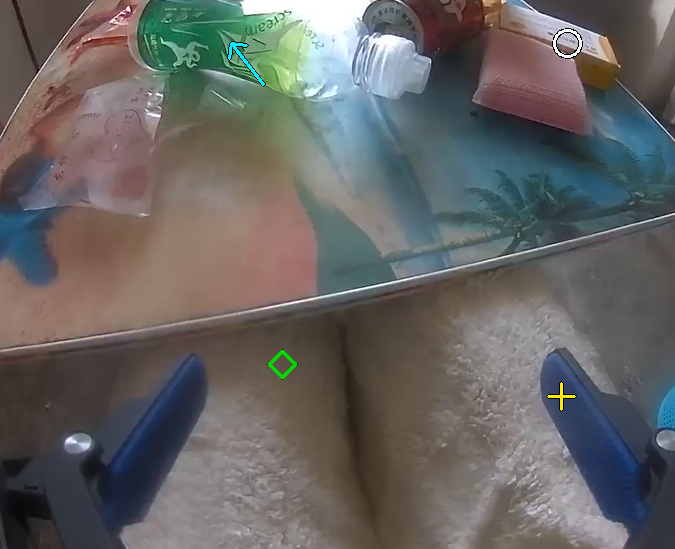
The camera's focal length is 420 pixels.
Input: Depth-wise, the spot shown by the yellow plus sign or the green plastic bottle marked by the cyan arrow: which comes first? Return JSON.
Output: {"answer": "spot shown by the yellow plus sign"}
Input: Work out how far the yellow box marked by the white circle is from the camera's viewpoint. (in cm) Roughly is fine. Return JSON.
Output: {"answer_cm": 28}
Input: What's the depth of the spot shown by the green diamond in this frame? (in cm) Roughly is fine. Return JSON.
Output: {"answer_cm": 22}
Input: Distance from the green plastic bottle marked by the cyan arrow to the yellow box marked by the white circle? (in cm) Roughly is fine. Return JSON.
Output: {"answer_cm": 28}
